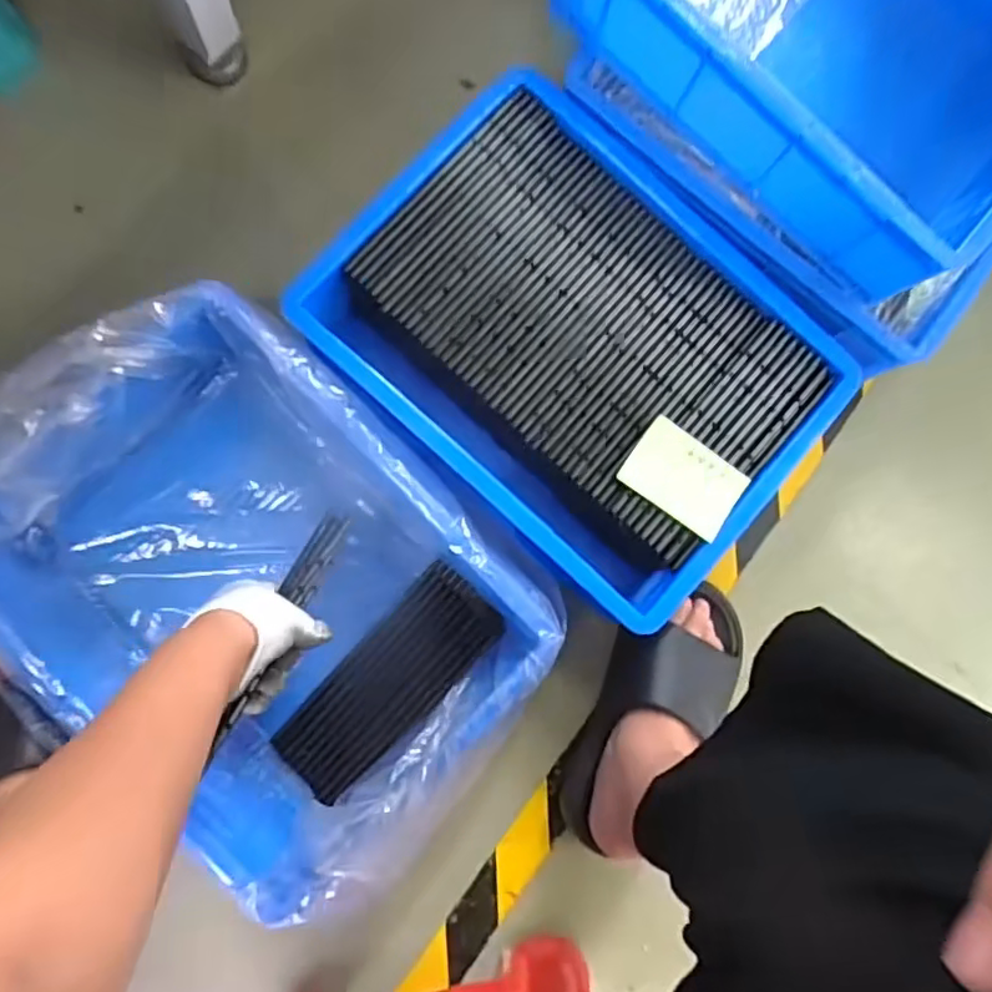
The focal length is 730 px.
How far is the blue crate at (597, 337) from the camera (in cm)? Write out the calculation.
Edge pixels: (393, 182), (756, 517)
Real size ≈ 44.3 cm
Apparent size = sqrt((756 - 393)^2 + (517 - 182)^2) = 494 px
Distance from the camera = focal length * real size / apparent size = 730 * 44.3 / 494 = 65.5 cm
